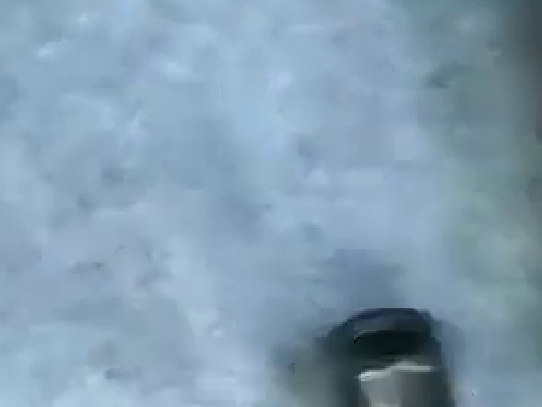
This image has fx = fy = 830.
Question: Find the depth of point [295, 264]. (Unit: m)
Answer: That's 0.120 meters.

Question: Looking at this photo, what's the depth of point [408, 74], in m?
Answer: Roughly 0.107 meters.

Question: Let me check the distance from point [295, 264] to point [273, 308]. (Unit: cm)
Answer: Just about 0.8 centimeters.

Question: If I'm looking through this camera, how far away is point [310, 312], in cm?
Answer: Its depth is about 12.2 centimeters.

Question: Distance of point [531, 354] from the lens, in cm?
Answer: 11.9 centimeters from the camera.

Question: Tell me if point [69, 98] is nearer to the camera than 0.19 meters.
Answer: Yep.

